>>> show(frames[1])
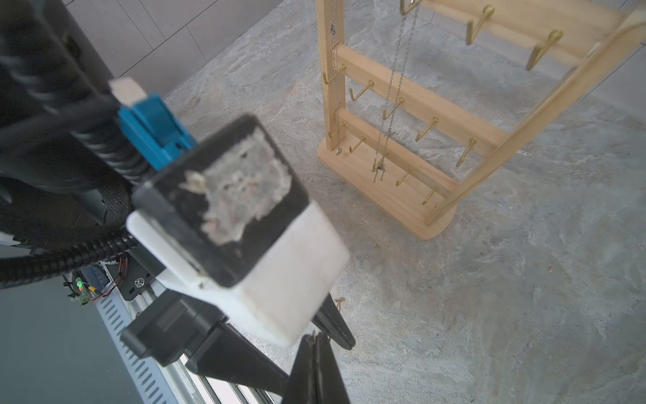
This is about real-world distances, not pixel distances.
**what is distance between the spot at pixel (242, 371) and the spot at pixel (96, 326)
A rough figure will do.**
43 cm

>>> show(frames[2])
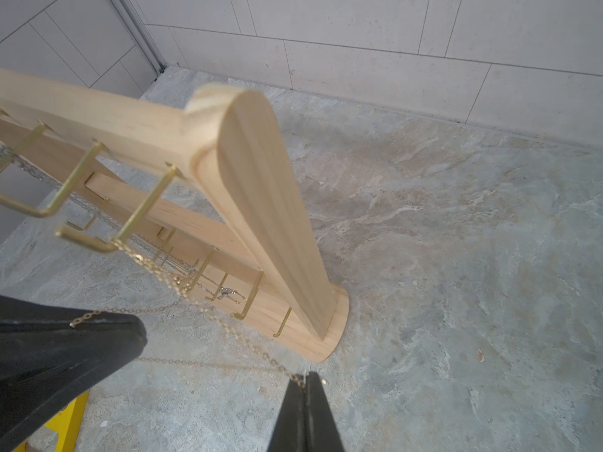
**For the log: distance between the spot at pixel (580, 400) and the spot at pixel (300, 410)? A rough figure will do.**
33 cm

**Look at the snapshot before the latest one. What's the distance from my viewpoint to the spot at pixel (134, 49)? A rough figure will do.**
53 cm

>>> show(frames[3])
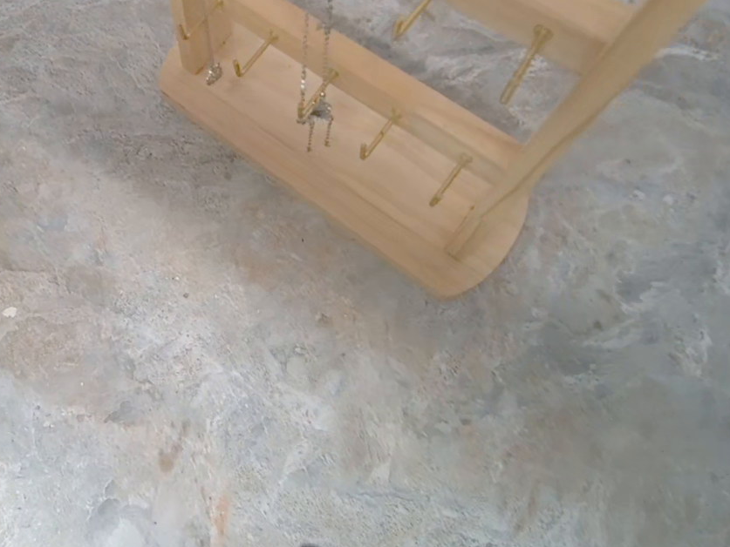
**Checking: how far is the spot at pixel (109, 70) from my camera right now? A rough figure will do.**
40 cm

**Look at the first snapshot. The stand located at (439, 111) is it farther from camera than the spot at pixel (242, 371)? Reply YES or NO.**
YES

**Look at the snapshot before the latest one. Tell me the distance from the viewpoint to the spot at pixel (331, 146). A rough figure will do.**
43 cm

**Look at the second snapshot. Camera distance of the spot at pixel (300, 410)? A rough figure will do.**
7 cm

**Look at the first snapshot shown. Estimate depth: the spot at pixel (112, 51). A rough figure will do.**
50 cm

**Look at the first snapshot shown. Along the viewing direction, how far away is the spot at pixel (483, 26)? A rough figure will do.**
15 cm

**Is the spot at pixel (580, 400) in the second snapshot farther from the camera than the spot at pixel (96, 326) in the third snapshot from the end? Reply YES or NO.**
NO

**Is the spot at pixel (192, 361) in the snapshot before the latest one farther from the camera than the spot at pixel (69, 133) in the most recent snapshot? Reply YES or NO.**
NO

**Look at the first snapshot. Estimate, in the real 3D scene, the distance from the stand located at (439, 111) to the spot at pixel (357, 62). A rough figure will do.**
10 cm

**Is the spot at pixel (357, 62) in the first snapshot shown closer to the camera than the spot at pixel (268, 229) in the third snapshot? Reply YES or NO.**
YES

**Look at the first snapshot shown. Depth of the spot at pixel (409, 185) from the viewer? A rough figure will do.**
39 cm

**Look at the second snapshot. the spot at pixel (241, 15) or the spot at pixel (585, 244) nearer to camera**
the spot at pixel (585, 244)

